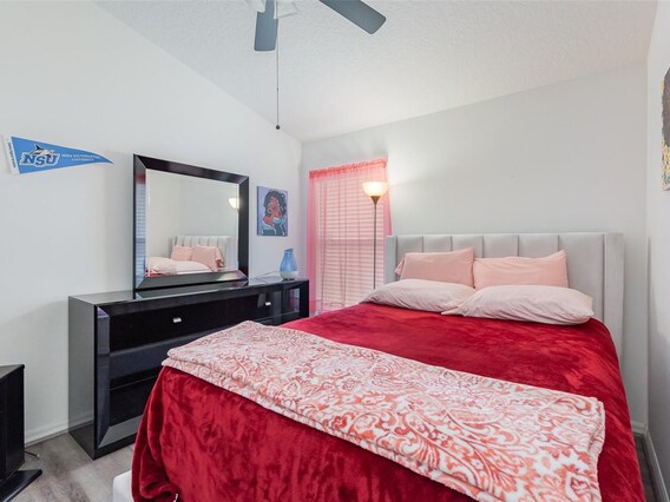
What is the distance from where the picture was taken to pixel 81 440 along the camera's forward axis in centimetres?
208

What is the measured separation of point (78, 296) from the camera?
229cm

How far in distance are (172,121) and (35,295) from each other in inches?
61.5

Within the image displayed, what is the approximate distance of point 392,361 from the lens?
3.78 feet

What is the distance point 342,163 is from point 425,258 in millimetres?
1502

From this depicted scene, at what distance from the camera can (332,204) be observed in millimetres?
3671

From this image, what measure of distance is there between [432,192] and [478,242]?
64 cm

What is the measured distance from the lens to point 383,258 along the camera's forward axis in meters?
3.30

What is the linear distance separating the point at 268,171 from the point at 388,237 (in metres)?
1.49

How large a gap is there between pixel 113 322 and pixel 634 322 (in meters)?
3.35

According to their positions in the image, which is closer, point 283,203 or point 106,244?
point 106,244

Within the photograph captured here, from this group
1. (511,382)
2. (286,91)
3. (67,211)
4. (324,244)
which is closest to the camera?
(511,382)

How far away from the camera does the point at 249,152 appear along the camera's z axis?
345 centimetres

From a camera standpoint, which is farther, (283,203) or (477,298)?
(283,203)

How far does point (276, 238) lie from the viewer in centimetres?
376

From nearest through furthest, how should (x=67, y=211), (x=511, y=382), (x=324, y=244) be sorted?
1. (x=511, y=382)
2. (x=67, y=211)
3. (x=324, y=244)

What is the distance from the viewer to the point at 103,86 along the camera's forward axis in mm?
2447

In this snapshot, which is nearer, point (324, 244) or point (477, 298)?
point (477, 298)

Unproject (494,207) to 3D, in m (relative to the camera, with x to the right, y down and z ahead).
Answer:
(1.28, -0.35, 2.66)

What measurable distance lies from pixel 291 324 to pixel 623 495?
57.5 inches

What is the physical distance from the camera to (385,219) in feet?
10.7

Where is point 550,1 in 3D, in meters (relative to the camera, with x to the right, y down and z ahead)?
(1.15, -1.33, 1.76)

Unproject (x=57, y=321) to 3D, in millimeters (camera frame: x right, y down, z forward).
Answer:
(-1763, 446, 2254)
